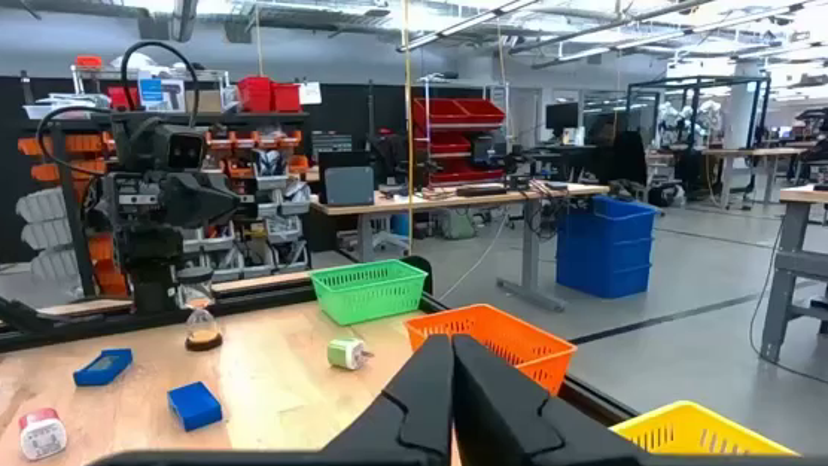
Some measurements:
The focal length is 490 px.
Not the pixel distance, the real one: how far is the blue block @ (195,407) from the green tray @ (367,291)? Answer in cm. Close to 28.5 centimetres.
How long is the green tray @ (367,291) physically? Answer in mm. It comes to about 154 millimetres.
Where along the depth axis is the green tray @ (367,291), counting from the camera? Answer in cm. It's about 67.8 centimetres away.
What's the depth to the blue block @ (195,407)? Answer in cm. 45.0 centimetres or so.
